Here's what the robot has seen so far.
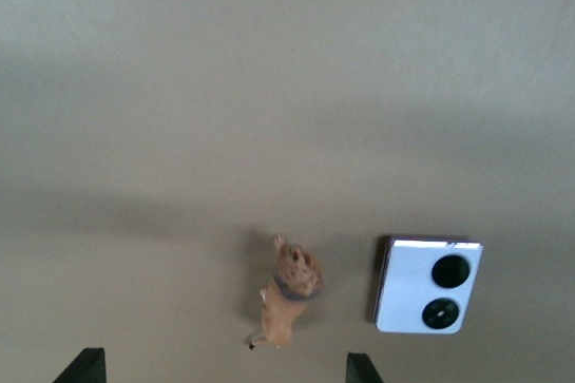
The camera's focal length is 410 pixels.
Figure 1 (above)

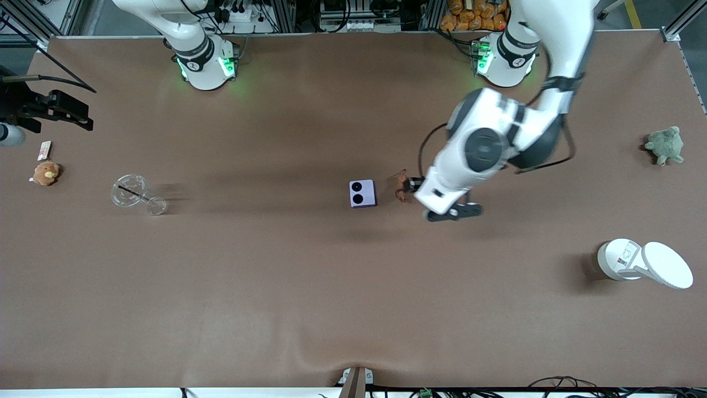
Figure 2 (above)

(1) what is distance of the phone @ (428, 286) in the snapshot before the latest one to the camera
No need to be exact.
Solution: 323mm
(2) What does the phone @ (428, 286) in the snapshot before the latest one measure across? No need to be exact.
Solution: 74mm
